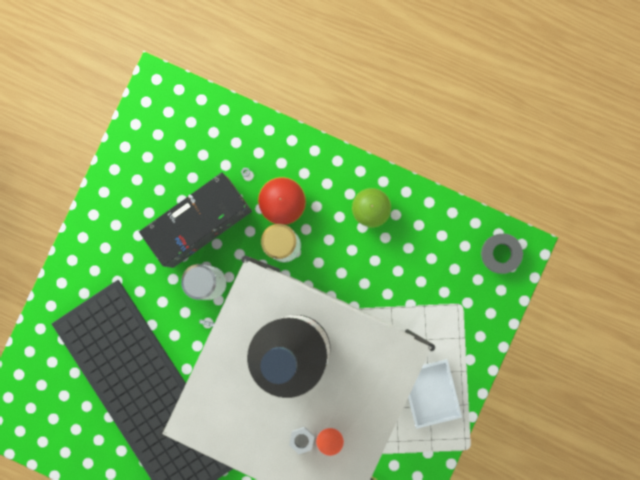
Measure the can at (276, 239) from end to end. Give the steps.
Real span ≈ 5.9 cm
Edge pixels: (266, 229), (294, 256)
Apparent span = √((294 - 266)² + (256 - 229)²) = 39 px
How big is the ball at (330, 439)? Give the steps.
Real span ≈ 2.9 cm
Edge pixels: (330, 428), (330, 455)
Apparent span = 455 - 428 = 27 px
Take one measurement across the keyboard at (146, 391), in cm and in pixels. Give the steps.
Real span ≈ 12.9 cm
Edge pixels: (111, 415), (178, 372)
Apparent span = √((178 - 111)² + (415 - 372)²) = 80 px
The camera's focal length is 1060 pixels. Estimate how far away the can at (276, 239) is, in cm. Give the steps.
Depth = focal length · real span / apparent span = 1060 · 5.9 / 39 = 160.4 cm
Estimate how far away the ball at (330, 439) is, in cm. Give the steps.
Depth = focal length · real span / apparent span = 1060 · 2.9 / 27 = 113.9 cm
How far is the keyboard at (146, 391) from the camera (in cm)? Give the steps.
Depth = focal length · real span / apparent span = 1060 · 12.9 / 80 = 170.9 cm
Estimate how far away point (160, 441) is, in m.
1.70
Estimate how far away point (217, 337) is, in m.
1.20
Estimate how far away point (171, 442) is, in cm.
169.2
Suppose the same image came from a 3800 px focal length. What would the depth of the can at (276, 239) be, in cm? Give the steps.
Depth = focal length · real span / apparent span = 3800 · 5.9 / 39 = 574.9 cm
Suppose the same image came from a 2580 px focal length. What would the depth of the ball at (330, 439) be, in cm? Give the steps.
Depth = focal length · real span / apparent span = 2580 · 2.9 / 27 = 277.1 cm
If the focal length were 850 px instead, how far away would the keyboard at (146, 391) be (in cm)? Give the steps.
Depth = focal length · real span / apparent span = 850 · 12.9 / 80 = 137.1 cm
